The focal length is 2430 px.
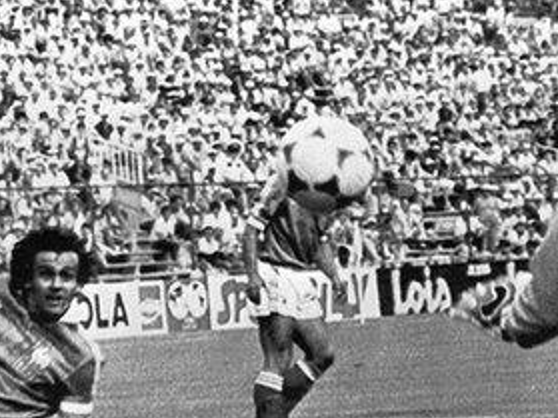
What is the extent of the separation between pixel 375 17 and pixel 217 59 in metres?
4.75

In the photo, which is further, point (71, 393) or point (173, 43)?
point (173, 43)

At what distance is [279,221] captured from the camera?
15.4 m

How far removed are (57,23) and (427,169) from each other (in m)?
6.18

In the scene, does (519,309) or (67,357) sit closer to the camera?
(519,309)

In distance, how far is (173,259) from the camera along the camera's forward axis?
3127cm

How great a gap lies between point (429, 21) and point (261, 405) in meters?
28.1

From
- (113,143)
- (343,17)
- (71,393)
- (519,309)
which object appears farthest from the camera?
(343,17)

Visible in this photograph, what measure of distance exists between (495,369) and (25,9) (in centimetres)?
1790

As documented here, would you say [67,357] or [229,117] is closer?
[67,357]

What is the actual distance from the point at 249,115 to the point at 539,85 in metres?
6.02

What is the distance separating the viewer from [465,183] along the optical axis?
113ft

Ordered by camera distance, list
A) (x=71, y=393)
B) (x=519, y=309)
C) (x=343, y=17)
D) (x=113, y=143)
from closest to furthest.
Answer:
1. (x=519, y=309)
2. (x=71, y=393)
3. (x=113, y=143)
4. (x=343, y=17)

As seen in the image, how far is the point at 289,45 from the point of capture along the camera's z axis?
130ft

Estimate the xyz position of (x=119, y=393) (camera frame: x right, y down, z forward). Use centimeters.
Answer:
(-133, 152, 2009)

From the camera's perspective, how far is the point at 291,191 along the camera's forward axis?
14649 millimetres

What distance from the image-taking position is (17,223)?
1165 inches

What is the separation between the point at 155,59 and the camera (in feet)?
122

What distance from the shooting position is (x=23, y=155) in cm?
3182

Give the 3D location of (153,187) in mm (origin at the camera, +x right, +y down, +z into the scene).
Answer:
(-1662, -290, 32055)

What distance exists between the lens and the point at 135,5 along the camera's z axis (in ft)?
128

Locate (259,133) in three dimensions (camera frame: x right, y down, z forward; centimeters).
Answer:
(-29, -112, 3572)

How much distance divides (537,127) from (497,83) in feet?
5.36
